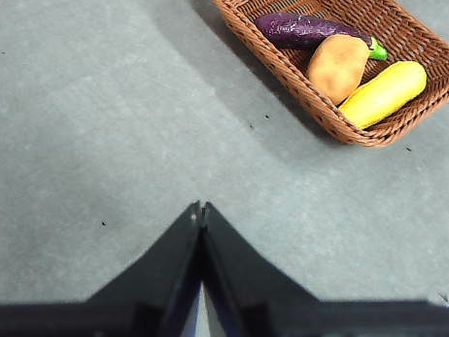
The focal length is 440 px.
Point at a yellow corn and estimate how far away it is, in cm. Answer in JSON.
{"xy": [401, 81], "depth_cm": 48.8}
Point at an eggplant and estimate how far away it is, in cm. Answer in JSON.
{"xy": [285, 29], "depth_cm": 52.1}
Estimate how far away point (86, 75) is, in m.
0.509
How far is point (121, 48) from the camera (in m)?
0.537
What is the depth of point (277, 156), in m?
0.479
